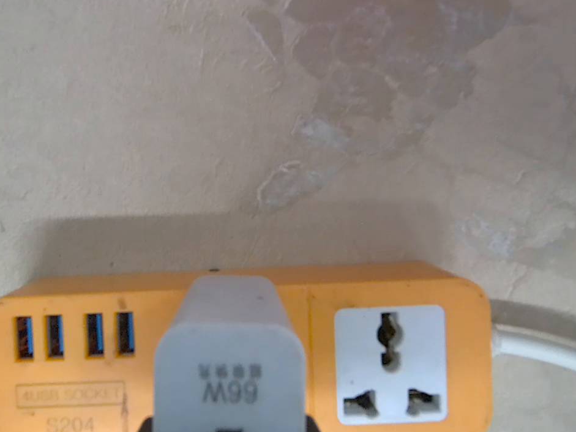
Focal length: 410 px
distance the point at (x=403, y=287) to the point at (x=370, y=284) (inches): 0.4
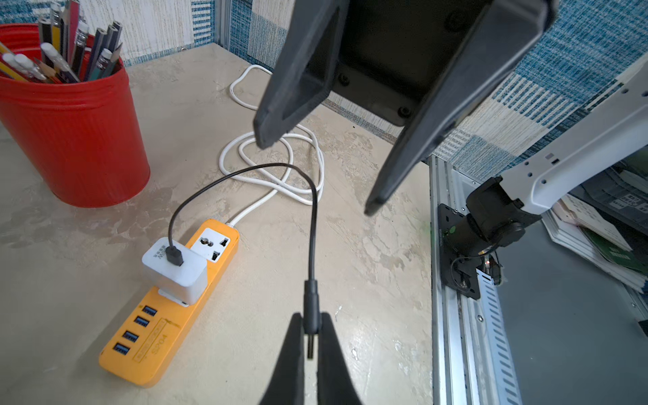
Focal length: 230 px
distance the point at (x=543, y=26) to the point at (x=95, y=292) (inches): 14.5
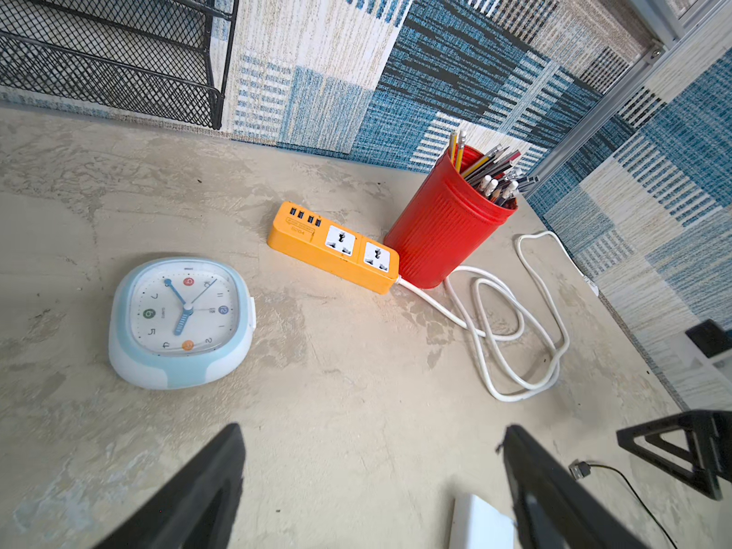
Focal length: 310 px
distance the point at (x=519, y=297) to the point at (x=172, y=519) (inches): 21.3
